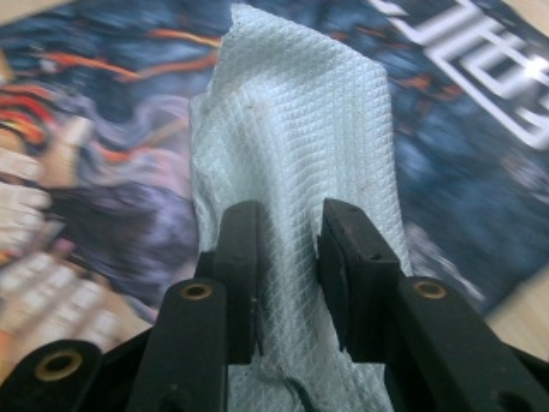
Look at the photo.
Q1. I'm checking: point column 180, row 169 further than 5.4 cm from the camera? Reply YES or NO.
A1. YES

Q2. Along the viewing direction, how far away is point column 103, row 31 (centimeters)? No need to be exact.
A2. Looks like 14 cm.

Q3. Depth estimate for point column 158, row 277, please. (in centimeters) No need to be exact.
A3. Close to 11 cm.

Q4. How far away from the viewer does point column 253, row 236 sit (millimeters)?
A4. Roughly 79 mm.

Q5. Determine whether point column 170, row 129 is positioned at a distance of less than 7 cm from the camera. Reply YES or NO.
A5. NO

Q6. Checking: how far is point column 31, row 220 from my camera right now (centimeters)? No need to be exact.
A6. It's roughly 11 cm from the lens.

